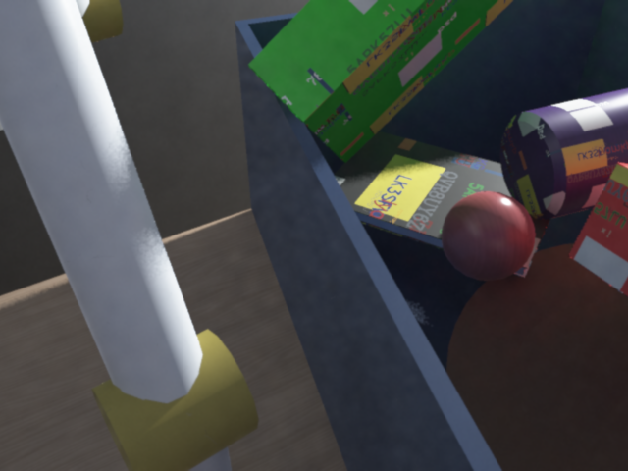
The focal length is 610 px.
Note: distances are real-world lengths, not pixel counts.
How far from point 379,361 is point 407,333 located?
4.9 centimetres

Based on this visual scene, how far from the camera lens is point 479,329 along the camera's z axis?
480 millimetres

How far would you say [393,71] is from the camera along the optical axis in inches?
18.74

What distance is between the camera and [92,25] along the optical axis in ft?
1.387

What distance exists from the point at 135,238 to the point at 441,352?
0.358 metres

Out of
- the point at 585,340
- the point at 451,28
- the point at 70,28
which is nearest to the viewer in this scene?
the point at 70,28

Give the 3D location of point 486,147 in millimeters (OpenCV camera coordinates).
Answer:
(204, -104, 736)

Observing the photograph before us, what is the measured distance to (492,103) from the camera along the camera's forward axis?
0.696 metres

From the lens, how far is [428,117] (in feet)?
2.235

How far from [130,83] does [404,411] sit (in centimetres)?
75.9

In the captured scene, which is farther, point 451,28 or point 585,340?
point 451,28

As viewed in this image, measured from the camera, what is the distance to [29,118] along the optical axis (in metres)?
0.229

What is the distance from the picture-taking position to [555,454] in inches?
16.63

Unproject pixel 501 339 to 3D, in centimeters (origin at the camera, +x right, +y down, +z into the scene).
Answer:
(14.4, 7.9, 47.6)

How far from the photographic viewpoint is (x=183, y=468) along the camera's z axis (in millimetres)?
288

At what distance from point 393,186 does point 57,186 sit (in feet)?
1.210

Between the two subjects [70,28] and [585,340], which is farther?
[585,340]

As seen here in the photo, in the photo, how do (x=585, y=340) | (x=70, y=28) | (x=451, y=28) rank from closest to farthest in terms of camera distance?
(x=70, y=28) < (x=585, y=340) < (x=451, y=28)

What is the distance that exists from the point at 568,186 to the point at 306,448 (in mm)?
283

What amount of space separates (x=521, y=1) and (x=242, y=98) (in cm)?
29.6

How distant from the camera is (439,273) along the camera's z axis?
2.033 feet

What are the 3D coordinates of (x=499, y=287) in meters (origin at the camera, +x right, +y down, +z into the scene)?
(0.148, 0.042, 0.495)
